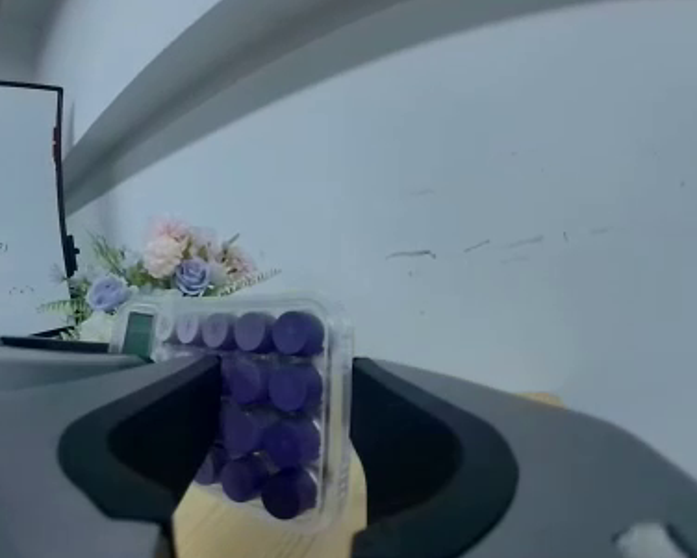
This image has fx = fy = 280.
> Locate any purple keys and estimate the distance from the camera (cm).
(266,403), 10.0 cm
